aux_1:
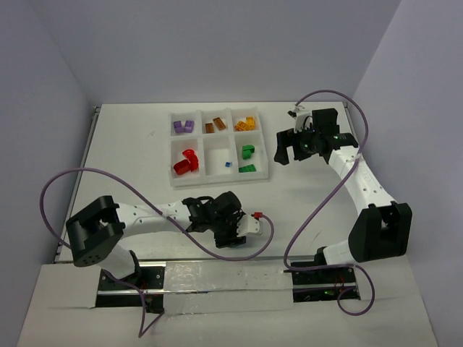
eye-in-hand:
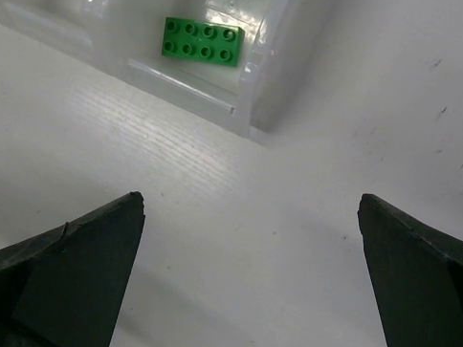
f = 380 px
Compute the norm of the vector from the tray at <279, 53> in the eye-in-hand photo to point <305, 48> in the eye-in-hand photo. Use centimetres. Approx. 6.4 cm
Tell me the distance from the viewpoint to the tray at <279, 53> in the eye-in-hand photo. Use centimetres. Approx. 23.6 cm
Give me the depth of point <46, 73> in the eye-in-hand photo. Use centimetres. Approx. 36.3 cm
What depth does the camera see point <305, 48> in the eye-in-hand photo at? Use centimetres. Approx. 28.9 cm
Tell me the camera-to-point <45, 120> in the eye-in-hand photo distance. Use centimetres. Approx. 37.1 cm
